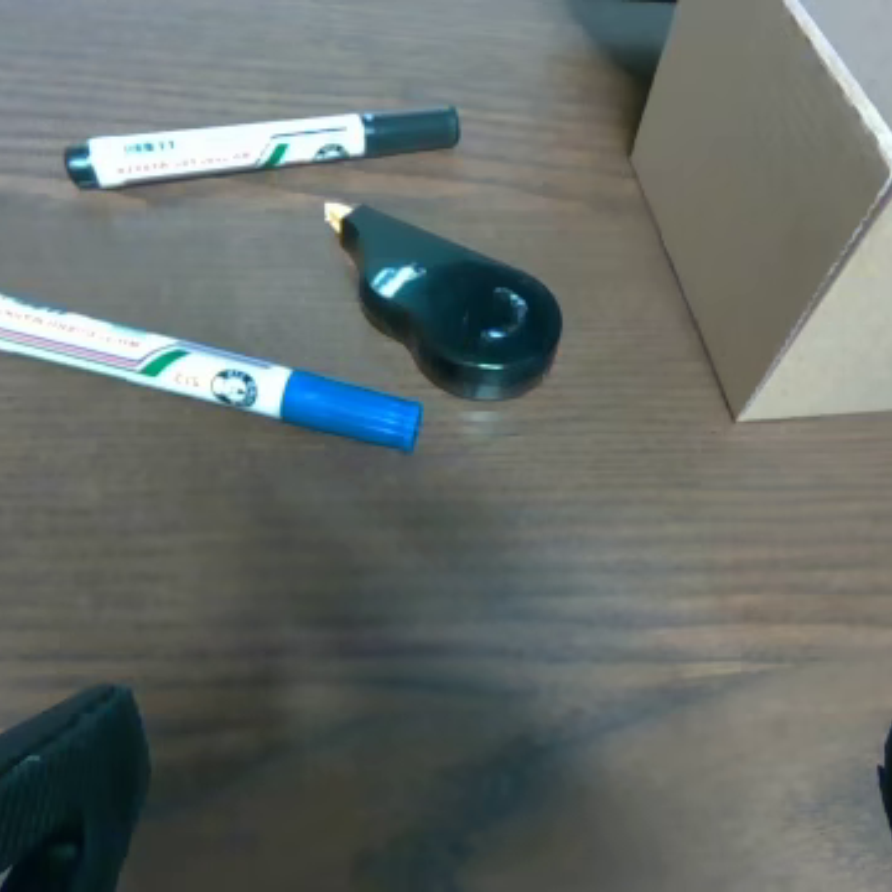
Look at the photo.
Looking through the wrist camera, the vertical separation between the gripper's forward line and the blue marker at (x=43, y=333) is 0.002 meters up.
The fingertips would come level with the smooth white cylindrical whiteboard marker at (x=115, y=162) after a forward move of 0.212 meters.
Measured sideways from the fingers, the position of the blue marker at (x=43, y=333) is 0.130 meters to the left.
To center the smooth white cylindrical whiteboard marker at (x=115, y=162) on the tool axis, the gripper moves 0.132 meters to the left and 0.040 meters up.
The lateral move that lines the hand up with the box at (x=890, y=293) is 0.100 meters to the right.
